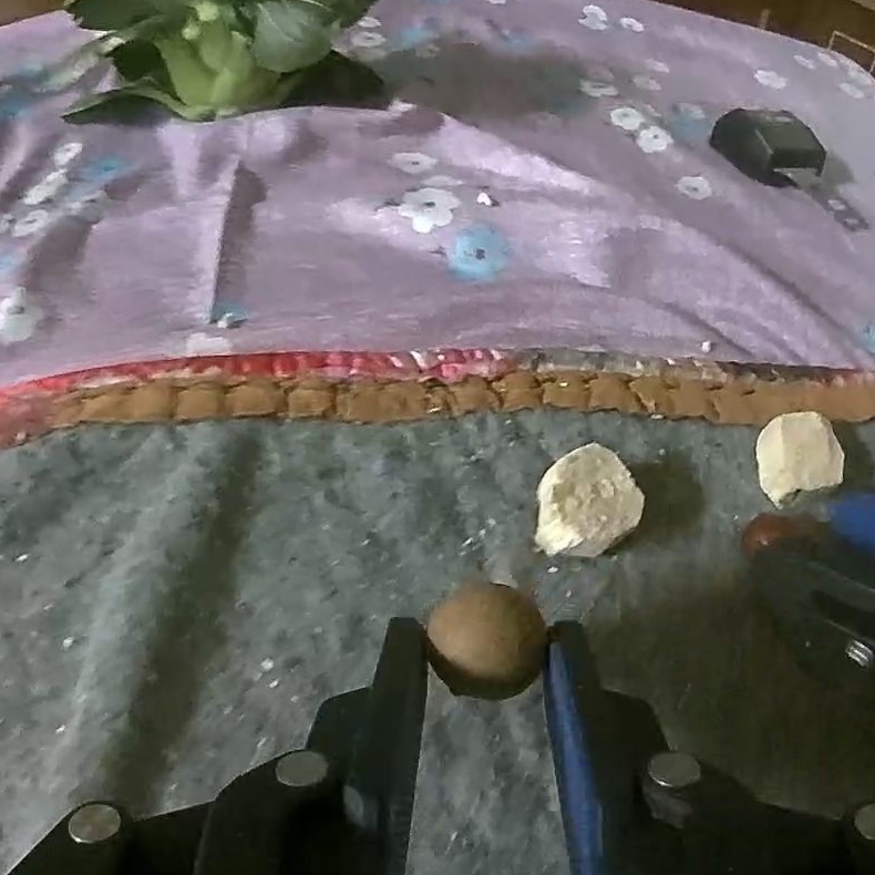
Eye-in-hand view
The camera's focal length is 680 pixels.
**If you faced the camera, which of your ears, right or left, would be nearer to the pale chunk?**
left

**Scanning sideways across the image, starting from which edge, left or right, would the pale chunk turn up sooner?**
right

